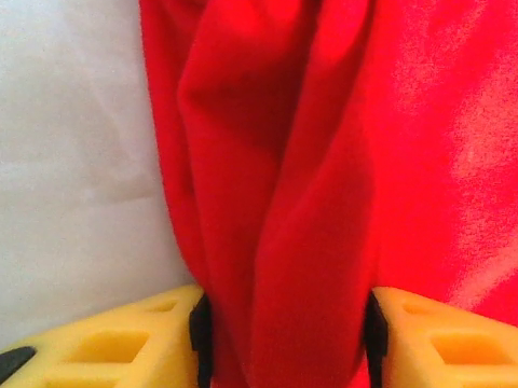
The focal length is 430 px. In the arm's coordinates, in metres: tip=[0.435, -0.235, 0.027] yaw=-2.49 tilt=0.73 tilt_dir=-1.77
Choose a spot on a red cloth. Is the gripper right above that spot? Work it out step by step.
Red cloth: pixel (359, 13)
Where the gripper would land: (290, 306)
Gap right in the image ≈ -0.001 m
Gap up in the image ≈ 0.058 m
Image right, in the arm's axes = (cos(yaw), sin(yaw)) = (cos(-2.49), sin(-2.49)) = (-0.795, -0.606)
Image up, in the arm's axes = (-sin(yaw), cos(yaw)) = (0.606, -0.795)
Move = gap right × image right + gap up × image up = -0.001 × (-0.795, -0.606) + 0.058 × (0.606, -0.795) = (0.036, -0.046) m
Target = tip + move = (0.435, -0.235) + (0.036, -0.046) = (0.471, -0.281) m
Length of the move = √(0.036² + (-0.046)²) = 0.058 m
Lined up (within 0.02 m)? 0.058 ≥ 0.02, so no
